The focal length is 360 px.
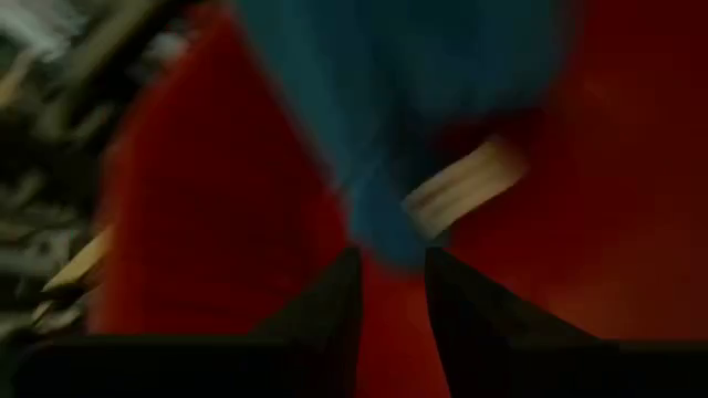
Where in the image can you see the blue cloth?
(387, 132)

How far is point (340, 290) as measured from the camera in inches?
2.96

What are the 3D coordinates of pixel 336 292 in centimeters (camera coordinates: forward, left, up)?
(7.4, 0.4, -1.9)

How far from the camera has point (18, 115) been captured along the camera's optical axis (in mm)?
405

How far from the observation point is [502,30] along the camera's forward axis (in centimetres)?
19.8

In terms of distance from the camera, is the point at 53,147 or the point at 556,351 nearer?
the point at 556,351

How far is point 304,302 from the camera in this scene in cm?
7.0

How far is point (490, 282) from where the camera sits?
0.080 metres

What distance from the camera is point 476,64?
0.207m

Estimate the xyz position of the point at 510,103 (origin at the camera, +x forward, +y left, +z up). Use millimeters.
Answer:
(221, -96, 61)

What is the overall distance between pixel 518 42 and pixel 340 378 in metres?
0.205

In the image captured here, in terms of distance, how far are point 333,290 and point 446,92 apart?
17.2 cm

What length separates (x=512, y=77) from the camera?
0.689ft

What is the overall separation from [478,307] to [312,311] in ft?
0.103

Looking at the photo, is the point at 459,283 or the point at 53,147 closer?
the point at 459,283

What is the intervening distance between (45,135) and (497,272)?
20.25 inches

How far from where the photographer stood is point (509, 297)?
7.2 cm

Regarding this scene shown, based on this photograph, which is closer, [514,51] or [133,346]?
[133,346]
